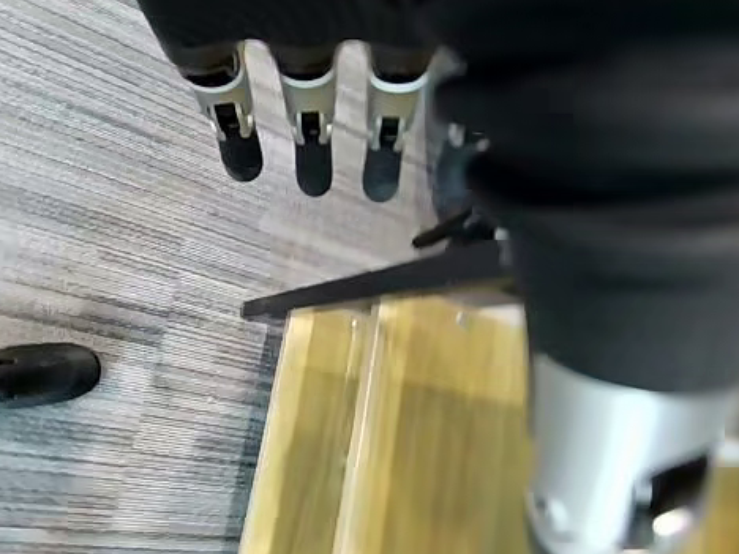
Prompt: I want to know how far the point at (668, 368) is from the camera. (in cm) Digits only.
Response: 5.5

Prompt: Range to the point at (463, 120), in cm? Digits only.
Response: 5.8

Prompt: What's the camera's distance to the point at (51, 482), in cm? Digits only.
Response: 51.1

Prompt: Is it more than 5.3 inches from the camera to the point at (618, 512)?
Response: No

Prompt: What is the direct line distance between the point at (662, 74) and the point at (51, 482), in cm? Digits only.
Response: 62.5

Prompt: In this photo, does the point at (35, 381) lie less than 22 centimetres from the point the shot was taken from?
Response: No

